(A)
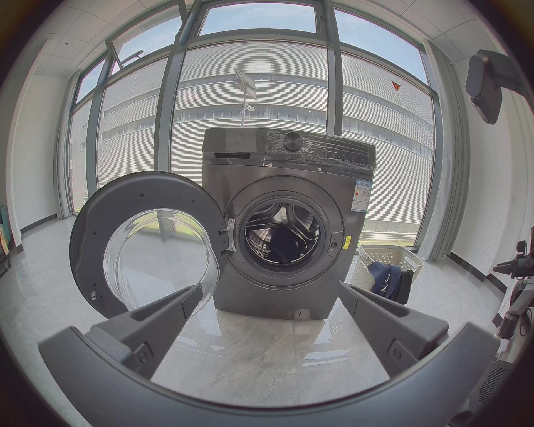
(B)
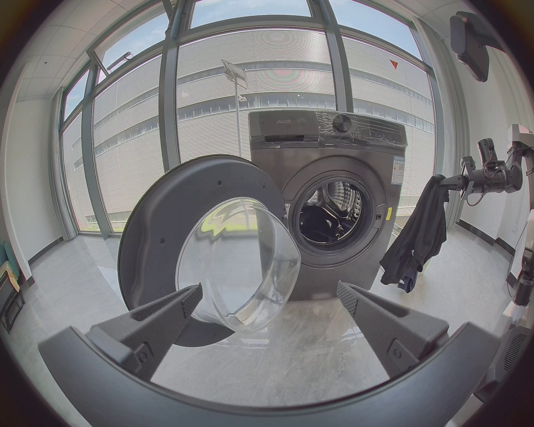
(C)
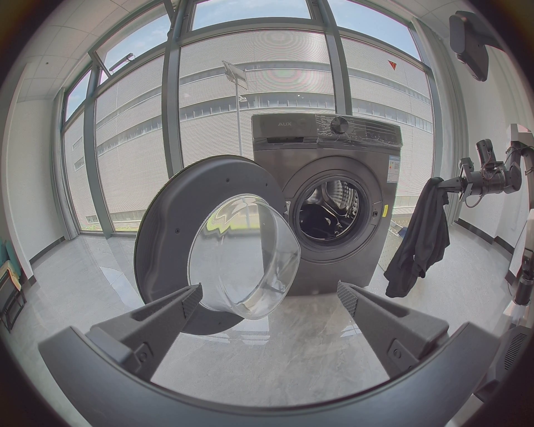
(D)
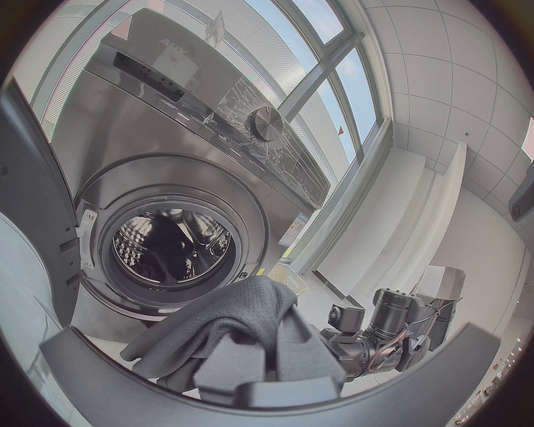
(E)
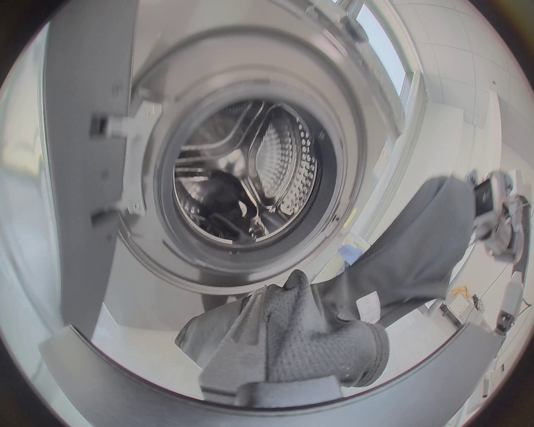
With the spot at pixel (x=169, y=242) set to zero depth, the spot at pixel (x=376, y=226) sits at 170.8 cm.
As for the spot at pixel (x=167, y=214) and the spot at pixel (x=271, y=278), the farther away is the spot at pixel (x=271, y=278).
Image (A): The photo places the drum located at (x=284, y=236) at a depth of 55.3 cm.
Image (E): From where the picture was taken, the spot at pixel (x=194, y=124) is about 13.2 cm away.
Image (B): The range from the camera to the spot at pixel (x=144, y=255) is 15.0 cm.
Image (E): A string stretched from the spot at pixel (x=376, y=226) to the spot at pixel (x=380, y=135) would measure 221.5 cm.
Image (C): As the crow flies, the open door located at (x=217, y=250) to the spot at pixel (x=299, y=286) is 57.5 cm.
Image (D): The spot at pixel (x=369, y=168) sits 173.2 cm from the camera.
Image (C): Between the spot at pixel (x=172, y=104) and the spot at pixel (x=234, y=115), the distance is 56.9 cm.
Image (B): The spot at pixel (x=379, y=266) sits 57.7 cm from the camera.
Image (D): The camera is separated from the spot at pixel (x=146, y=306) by 26.1 cm.
